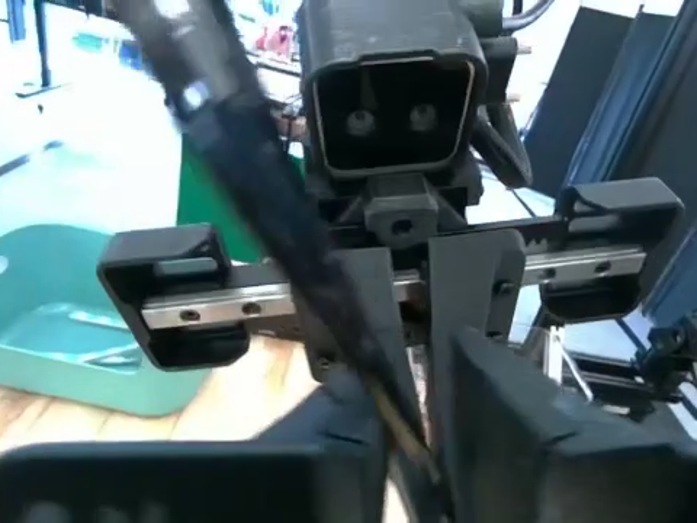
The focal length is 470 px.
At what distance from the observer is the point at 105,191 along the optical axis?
2815mm

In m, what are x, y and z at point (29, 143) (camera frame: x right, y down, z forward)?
(-2.070, -0.771, 3.191)

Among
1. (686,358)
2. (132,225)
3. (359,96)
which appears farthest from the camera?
(132,225)

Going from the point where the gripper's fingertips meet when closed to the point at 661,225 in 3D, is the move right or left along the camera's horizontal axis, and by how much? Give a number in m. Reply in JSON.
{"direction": "right", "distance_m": 0.089}

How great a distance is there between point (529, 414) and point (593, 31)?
4.574m

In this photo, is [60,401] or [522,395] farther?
[60,401]

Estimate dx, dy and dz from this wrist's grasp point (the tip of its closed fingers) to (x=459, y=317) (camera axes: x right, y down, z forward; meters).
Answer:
(0.015, -0.004, 0.024)

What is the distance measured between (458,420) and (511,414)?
0.098 feet

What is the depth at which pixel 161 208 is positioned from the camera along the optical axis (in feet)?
9.097

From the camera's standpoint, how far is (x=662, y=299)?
2659 mm

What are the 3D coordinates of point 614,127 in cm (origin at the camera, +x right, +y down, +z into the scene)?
(201.8, -101.7, 342.3)

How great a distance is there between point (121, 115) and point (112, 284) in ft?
14.504

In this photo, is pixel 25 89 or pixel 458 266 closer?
pixel 458 266

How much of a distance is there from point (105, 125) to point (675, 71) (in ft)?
13.152

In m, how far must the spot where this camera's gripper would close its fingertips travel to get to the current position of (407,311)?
0.048

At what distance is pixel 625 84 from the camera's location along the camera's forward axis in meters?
3.352

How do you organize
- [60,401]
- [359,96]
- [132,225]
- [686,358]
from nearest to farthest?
[359,96] → [60,401] → [686,358] → [132,225]

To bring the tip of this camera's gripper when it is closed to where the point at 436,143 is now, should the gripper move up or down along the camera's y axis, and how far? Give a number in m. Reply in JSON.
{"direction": "up", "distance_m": 0.058}

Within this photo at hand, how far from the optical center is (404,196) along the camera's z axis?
148mm

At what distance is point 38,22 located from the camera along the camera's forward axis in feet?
13.346

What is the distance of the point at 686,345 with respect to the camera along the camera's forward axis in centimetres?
68.9

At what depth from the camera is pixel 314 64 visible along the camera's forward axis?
0.420ft

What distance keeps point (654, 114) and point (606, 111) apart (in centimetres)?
69.4

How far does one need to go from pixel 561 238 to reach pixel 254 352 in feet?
1.837

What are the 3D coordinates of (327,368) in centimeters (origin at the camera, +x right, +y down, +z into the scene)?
(-0.6, 3.4, 15.1)

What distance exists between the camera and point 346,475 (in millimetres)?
41

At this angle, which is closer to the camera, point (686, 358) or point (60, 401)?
point (60, 401)
